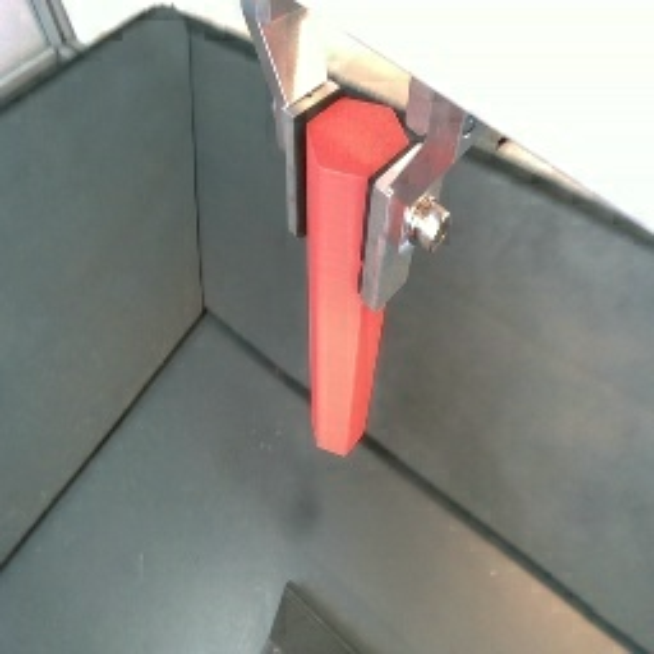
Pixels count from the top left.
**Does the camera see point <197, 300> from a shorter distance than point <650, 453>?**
No.

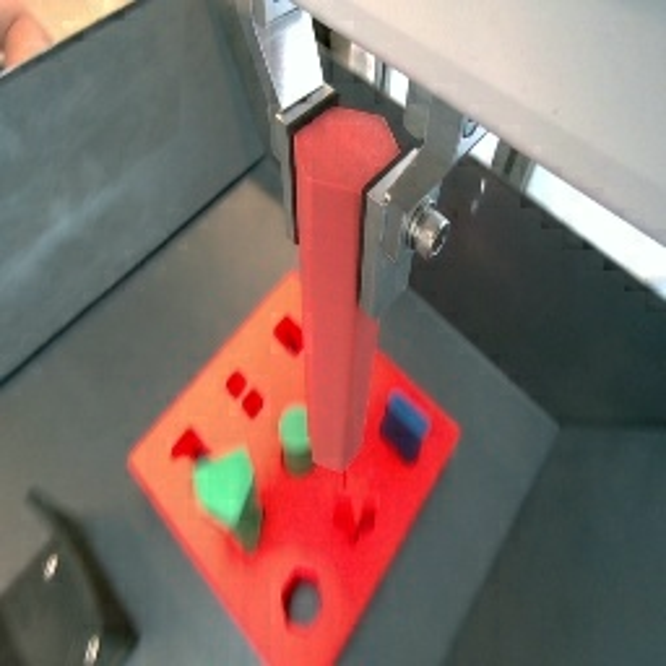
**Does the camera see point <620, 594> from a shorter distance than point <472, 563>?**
Yes.

